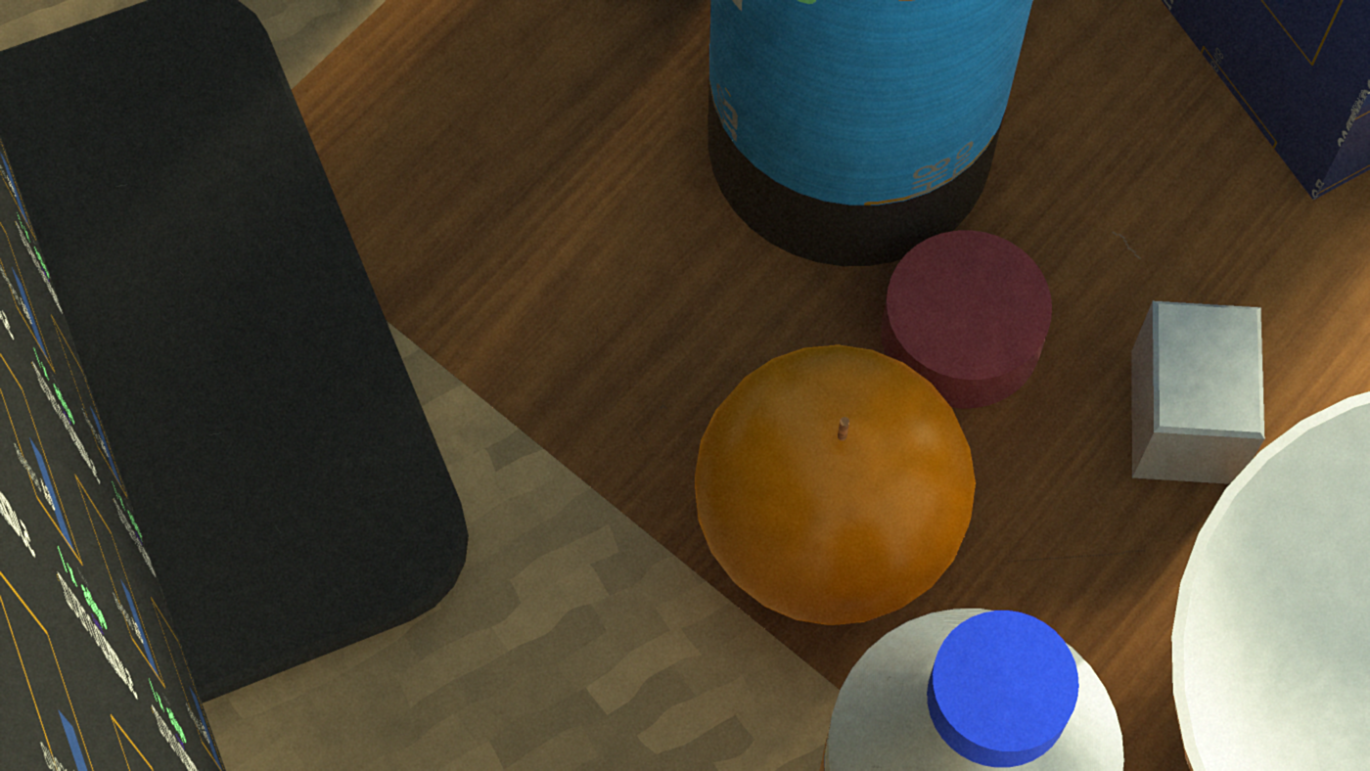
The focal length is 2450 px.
For this image, determine the depth of the spot at pixel column 144, row 155. Give it in mm. A rough figure will do. Answer: 741
What depth does the camera see the block at column 1197, row 392 at? Give it in mm. A rough figure will do. Answer: 681
What is the distance between the camera and the cap at column 968, row 316? Give it in mm. A rough figure will do. Answer: 708
